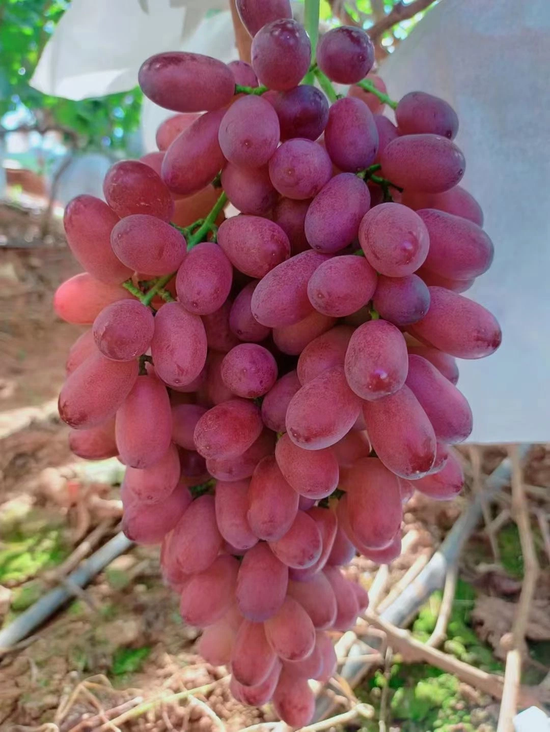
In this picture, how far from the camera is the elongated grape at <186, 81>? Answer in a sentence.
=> From the viewpoint of this photo, the elongated grape at <186, 81> is 11 inches away.
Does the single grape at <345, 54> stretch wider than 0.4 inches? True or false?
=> true
